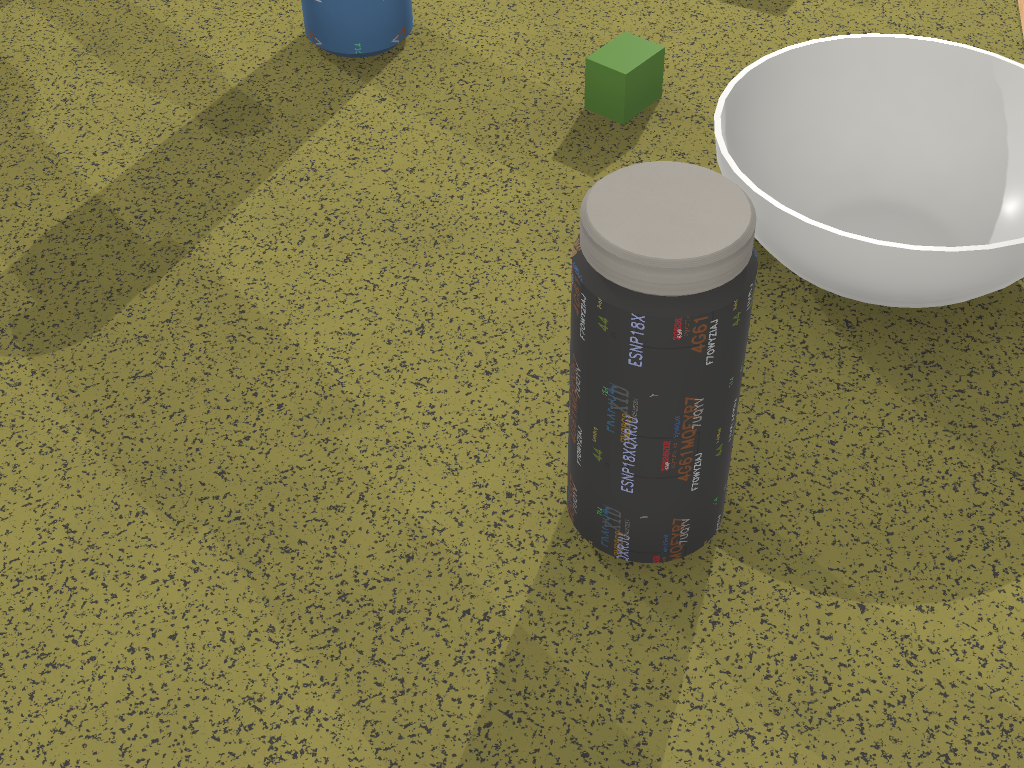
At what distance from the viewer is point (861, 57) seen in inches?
26.78

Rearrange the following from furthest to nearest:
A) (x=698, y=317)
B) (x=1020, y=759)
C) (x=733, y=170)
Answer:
1. (x=733, y=170)
2. (x=1020, y=759)
3. (x=698, y=317)

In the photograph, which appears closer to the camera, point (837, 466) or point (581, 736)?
point (581, 736)

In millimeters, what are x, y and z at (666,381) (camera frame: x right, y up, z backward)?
(51, 1, -451)

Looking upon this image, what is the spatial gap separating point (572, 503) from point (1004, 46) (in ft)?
1.47

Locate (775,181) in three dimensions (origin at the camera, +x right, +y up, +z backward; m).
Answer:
(0.130, 0.100, -0.674)

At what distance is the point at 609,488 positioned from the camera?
0.49 metres

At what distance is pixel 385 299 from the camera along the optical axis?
2.095ft

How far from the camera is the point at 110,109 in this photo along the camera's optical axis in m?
0.76

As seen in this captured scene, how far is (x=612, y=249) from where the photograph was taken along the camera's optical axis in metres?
0.43

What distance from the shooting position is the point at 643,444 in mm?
472

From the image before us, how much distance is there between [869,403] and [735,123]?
156 millimetres

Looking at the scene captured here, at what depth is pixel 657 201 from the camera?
0.44m

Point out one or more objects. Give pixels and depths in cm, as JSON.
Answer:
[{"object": "jar", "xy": [657, 356], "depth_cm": 44.3}, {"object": "bowl", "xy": [882, 165], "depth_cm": 69.0}]

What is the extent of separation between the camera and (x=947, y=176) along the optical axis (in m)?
0.68

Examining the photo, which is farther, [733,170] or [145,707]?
[733,170]

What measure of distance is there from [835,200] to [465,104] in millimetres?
212

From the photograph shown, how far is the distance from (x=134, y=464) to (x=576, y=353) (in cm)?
20.6
